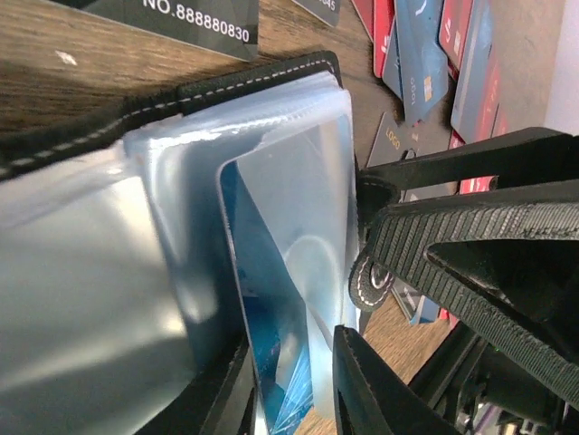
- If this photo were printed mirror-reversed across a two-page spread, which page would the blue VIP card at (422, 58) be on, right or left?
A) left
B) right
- A
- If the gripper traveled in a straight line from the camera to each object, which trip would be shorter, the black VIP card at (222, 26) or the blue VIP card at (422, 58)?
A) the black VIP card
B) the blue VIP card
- A
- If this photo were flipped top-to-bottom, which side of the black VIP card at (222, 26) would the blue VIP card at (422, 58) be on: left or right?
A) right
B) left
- A
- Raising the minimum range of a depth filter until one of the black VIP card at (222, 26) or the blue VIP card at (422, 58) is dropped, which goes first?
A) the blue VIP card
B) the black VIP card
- B
